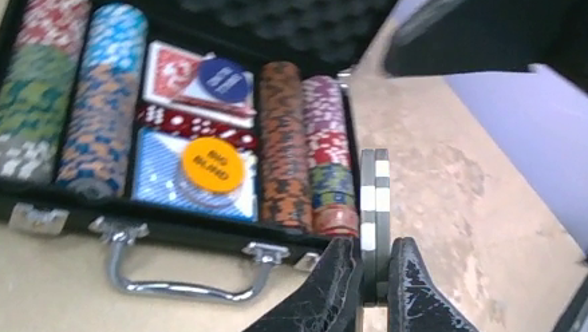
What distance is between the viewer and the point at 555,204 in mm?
745

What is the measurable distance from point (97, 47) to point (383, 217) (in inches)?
15.17

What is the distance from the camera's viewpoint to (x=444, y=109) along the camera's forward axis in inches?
28.86

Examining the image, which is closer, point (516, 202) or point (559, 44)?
point (559, 44)

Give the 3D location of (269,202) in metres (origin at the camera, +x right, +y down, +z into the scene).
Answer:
(-0.016, 0.029, 0.466)

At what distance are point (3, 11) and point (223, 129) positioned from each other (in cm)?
19.0

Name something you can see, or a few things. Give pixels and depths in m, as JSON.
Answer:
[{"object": "orange button", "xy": [209, 165], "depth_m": 0.456}, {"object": "blue button", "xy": [224, 78], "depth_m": 0.519}, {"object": "silver handle", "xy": [185, 289], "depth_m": 0.423}]

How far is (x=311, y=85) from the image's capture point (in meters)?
0.564

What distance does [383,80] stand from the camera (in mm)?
701

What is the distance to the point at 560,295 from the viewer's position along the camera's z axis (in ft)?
2.082

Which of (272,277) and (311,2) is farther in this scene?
(311,2)

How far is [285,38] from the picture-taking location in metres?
0.569

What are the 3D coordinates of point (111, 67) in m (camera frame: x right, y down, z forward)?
(-0.130, -0.073, 0.455)

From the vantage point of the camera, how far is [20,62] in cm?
42.6

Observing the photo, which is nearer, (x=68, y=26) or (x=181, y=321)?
(x=181, y=321)

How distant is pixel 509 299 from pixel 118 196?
1.333 feet

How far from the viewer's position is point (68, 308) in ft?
1.287

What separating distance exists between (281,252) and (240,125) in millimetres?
126
